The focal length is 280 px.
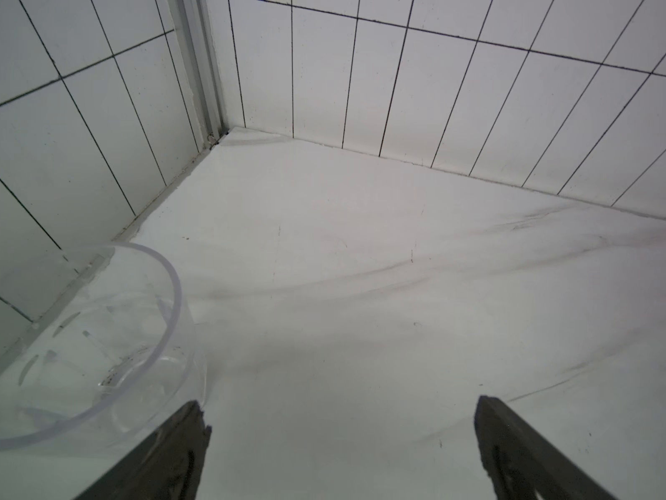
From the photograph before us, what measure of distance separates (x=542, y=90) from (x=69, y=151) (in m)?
0.496

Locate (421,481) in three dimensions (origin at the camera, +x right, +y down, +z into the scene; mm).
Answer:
(50, 124, 161)

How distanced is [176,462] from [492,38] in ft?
1.374

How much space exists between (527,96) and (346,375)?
0.367m

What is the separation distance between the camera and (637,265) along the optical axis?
301 mm

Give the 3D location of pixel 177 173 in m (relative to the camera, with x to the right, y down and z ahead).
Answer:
(-0.210, -0.096, 0.372)

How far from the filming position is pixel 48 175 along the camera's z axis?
0.747ft

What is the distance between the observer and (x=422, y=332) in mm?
220

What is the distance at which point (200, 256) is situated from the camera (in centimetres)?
24.4

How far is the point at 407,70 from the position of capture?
1.126 ft

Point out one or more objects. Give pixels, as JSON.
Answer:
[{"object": "clear cup", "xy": [63, 347]}]

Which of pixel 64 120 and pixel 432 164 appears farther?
pixel 432 164

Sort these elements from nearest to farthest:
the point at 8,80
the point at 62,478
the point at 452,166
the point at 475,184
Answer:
the point at 62,478
the point at 8,80
the point at 475,184
the point at 452,166

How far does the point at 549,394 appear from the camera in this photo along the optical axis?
202 millimetres

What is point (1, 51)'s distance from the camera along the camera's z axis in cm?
18.6

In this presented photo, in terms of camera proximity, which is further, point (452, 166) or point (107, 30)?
point (452, 166)

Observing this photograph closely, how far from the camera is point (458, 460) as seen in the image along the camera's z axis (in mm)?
89

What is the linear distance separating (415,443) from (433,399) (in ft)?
0.097
